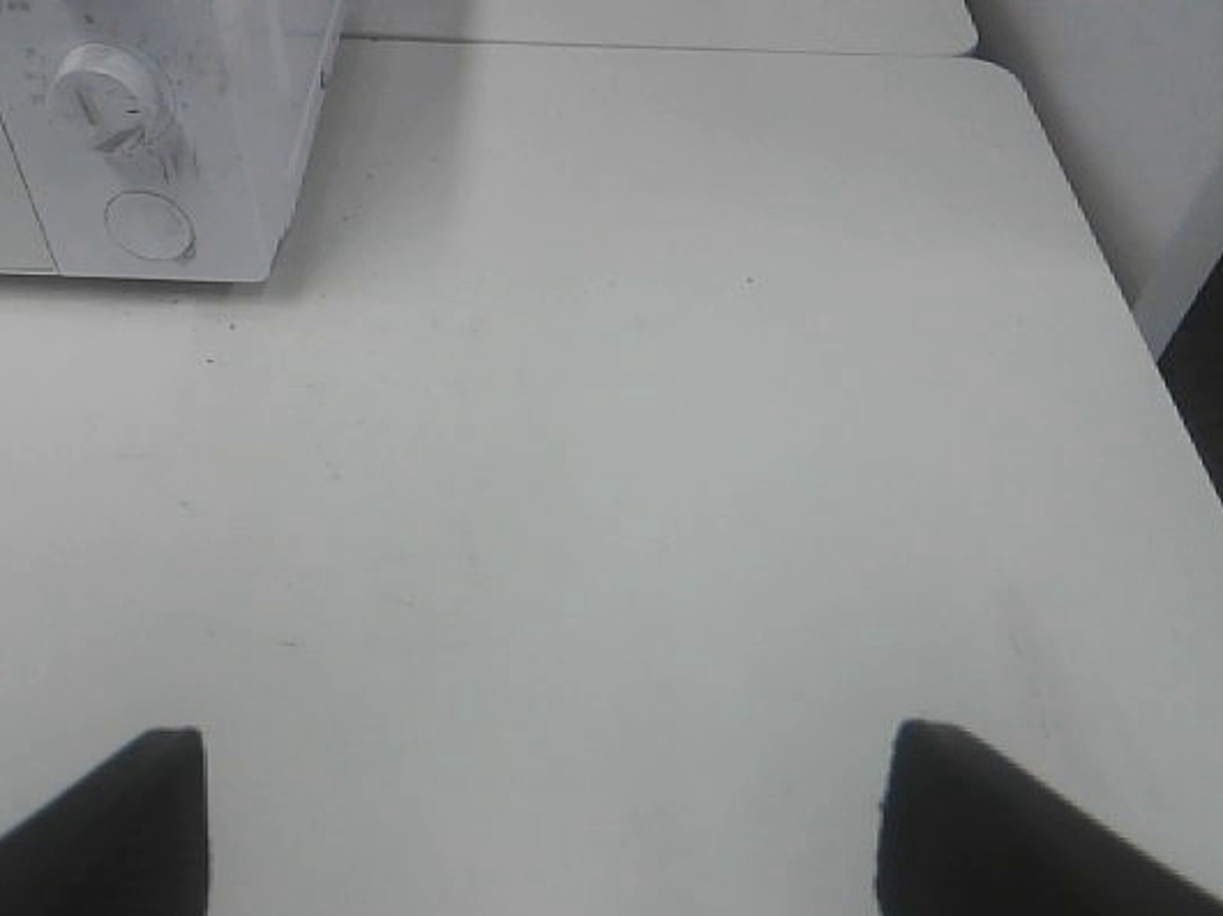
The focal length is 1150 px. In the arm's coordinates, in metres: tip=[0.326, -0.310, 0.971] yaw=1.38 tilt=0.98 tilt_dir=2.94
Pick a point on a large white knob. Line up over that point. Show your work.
Large white knob: pixel (109, 93)
Spot straight below the gripper: below the image
Error right in the image ≈ -0.152 m
Error up in the image ≈ 0.327 m
Image right, in the arm's axes = (cos(yaw), sin(yaw)) = (cos(1.38), sin(1.38)) = (0.190, 0.982)
Image up, in the arm's axes = (-sin(yaw), cos(yaw)) = (-0.982, 0.190)
Move = error right × image right + error up × image up = -0.152 × (0.190, 0.982) + 0.327 × (-0.982, 0.190) = (-0.350, -0.087) m
Goal = tip + move = (0.326, -0.310) + (-0.350, -0.087) = (-0.024, -0.397) m
Distance to move = √((-0.350)² + (-0.087)²) = 0.361 m
Already lined up (within 0.02 m)? 0.361 ≥ 0.02, so no
